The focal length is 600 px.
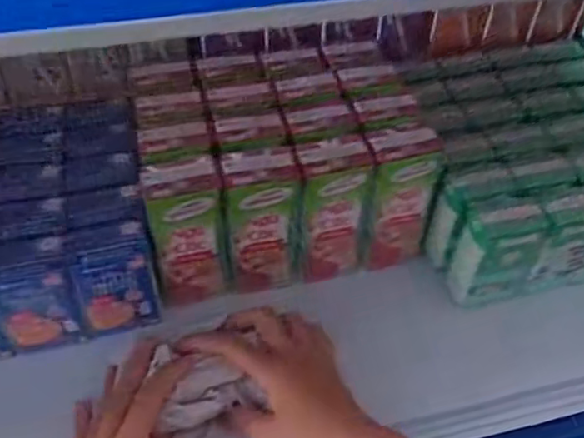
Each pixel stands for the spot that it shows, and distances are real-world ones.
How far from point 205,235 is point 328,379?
13.0 centimetres

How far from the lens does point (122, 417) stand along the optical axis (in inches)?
13.89

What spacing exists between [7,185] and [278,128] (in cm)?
20.6

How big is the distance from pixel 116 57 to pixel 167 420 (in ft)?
0.966

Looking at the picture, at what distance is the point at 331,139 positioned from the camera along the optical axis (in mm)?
429

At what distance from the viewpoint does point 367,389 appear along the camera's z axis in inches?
34.76

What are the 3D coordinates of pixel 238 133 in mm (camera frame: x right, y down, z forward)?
(-39, -62, 436)

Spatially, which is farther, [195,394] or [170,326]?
[170,326]

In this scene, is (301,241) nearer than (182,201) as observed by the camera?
No

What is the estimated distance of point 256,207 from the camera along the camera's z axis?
41.2cm

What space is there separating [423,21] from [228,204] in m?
0.276

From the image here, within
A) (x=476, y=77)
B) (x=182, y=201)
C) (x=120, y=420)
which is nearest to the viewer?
(x=120, y=420)

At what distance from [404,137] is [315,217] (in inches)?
3.37

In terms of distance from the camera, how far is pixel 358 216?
444 millimetres

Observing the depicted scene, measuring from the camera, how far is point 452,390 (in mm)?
815

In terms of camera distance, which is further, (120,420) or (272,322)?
(272,322)

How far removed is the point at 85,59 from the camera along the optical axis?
0.494 metres

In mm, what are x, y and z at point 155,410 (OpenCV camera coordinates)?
(-82, 115, 359)

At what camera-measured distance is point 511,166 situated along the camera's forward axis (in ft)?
1.511

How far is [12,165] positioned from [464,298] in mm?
362

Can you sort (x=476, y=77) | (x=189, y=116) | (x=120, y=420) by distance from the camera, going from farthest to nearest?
1. (x=476, y=77)
2. (x=189, y=116)
3. (x=120, y=420)

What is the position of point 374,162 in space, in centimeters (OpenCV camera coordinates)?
(5.8, -3.9, 41.9)

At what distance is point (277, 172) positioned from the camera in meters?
0.403
